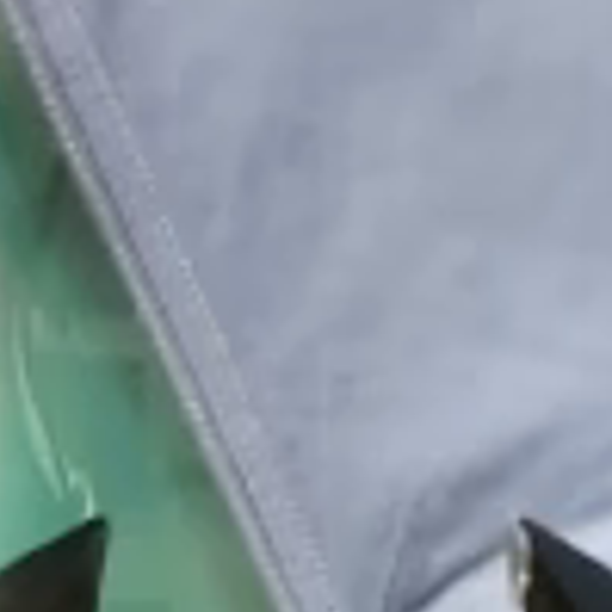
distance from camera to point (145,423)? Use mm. 260 mm
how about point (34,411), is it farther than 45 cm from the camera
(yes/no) no
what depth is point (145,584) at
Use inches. 10.6 in
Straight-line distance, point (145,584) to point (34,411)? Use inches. 1.5 in
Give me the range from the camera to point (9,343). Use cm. 24.9 cm
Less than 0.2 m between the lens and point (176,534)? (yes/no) no
